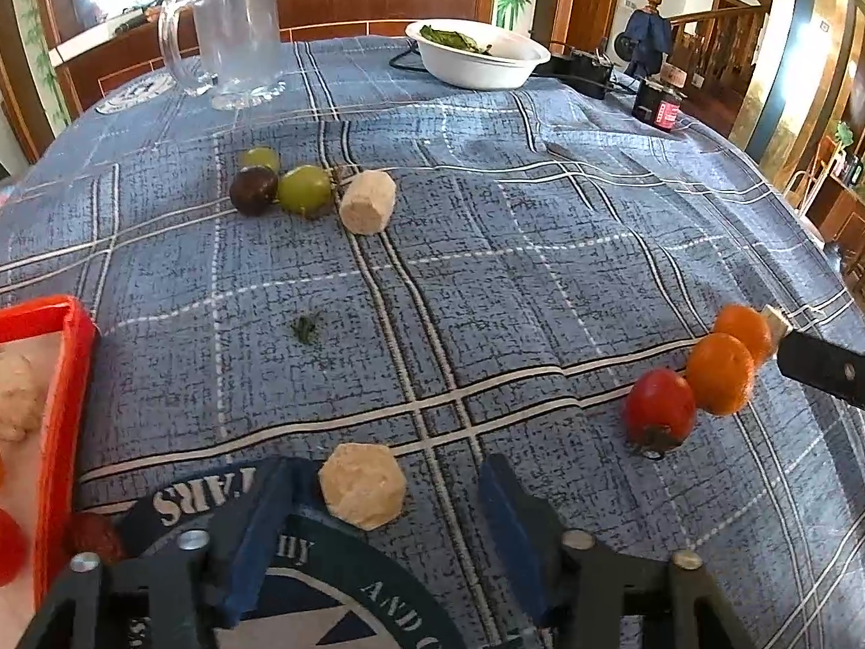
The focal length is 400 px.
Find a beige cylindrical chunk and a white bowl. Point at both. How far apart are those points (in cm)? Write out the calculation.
Beige cylindrical chunk: at (367, 204), depth: about 17.3 cm
White bowl: at (517, 54), depth: about 31.8 cm
Offset in the image plane: about 30.4 cm
Depth offset = 31.8 - 17.3 = 14.5 cm
Distance = sqrt(offset in the image plane^2 + depth offset^2) = sqrt(30.4^2 + 14.5^2) = 33.7 cm
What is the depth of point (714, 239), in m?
0.20
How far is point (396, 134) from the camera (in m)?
0.24
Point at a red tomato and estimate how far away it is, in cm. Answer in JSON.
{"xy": [662, 403], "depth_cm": 11.3}
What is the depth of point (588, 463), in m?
0.12
